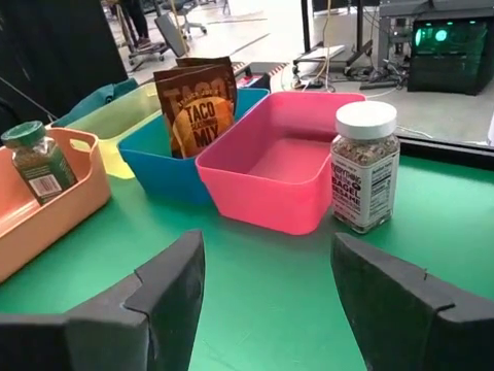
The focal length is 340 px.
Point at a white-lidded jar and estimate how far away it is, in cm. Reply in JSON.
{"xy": [365, 143], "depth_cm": 25.8}
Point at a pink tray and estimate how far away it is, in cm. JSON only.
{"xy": [262, 165], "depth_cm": 42.4}
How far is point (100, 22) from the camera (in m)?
1.975
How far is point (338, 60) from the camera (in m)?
3.036
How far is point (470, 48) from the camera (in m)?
2.166
